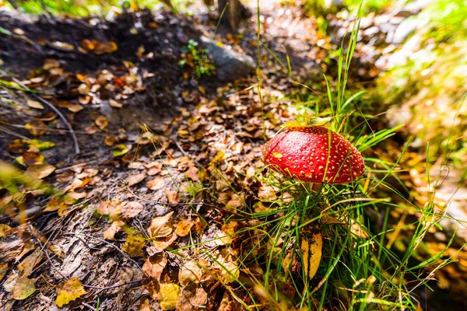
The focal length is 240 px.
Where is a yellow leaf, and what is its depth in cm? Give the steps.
Position in the image: (310, 251)
Endpoints: (310, 231), (310, 279)
Apparent span = 279 - 231 = 48 px
Physical span: about 5.6 cm
Distance = focal length * physical span / apparent span = 240 * 5.6 / 48 = 28.0 cm
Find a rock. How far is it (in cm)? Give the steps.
Position in the image: (229, 61)
Endpoints: (200, 38), (249, 74)
Apparent span = sqrt((249 - 200)^2 + (74 - 38)^2) = 61 px
Physical span: about 16.4 cm
Distance = focal length * physical span / apparent span = 240 * 16.4 / 61 = 64.5 cm
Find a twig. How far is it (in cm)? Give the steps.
Position in the image: (114, 247)
Endpoints: (66, 232), (148, 275)
Apparent span = sqrt((148 - 66)^2 + (275 - 232)^2) = 93 px
Physical span: about 11.5 cm
Distance = focal length * physical span / apparent span = 240 * 11.5 / 93 = 29.7 cm
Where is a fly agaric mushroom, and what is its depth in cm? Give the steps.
Position in the image: (314, 155)
Endpoints: (263, 147), (364, 165)
Apparent span = sqrt((364 - 263)^2 + (165 - 147)^2) = 103 px
Physical span: about 10.9 cm
Distance = focal length * physical span / apparent span = 240 * 10.9 / 103 = 25.4 cm
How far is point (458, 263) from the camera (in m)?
0.34
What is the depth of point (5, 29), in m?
0.51
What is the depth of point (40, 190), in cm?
35.2
